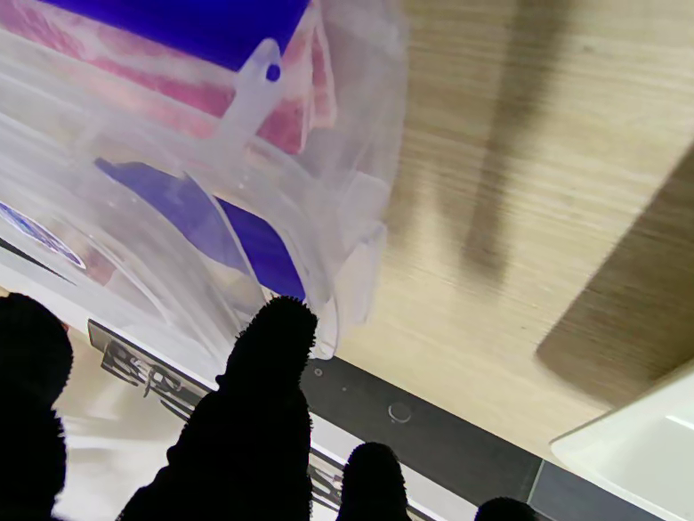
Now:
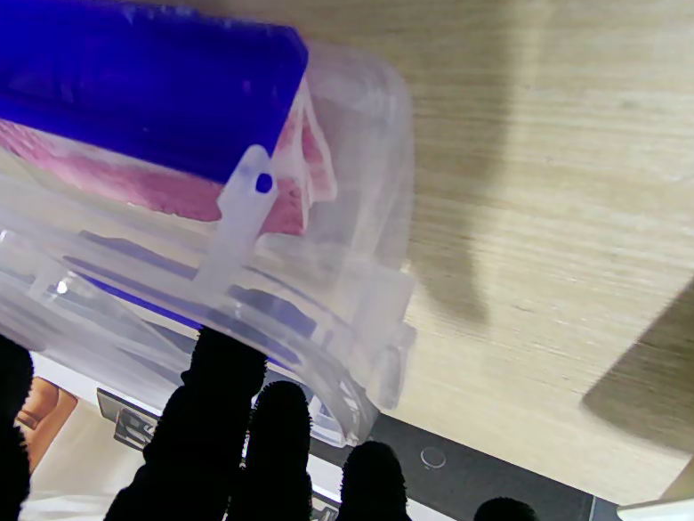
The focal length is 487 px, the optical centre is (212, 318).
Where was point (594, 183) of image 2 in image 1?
[556, 124]
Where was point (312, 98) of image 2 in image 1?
[324, 22]
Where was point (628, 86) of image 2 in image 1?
[586, 31]
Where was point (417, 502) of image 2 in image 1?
hidden
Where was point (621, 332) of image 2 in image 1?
[571, 279]
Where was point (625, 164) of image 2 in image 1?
[581, 106]
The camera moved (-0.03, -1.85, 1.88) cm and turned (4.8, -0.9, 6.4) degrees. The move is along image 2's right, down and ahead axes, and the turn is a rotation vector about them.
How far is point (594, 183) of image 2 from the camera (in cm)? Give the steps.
Same point in image 1: (556, 124)
Lens distortion: small
Without the rotation = (556, 124) rotated by (-4.8, 0.9, -6.4) degrees = (535, 132)
Disparity in x = 535 − 594 = -59 px
Pixels from centre = 535 − 212 = 323 px
Depth = (focal length × move right − pixels from centre × move ahead) ÷ disparity = (487 × (-0.03) − 323 × 1.88) ÷ (-59) = (-14.61 − 607.24) ÷ (-59) = -621.85 ÷ (-59) = 10.5 cm
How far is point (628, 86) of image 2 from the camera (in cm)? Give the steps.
Same point in image 1: (586, 31)
Lens distortion: too large to triangulate
Depth ≈ 8.2 cm
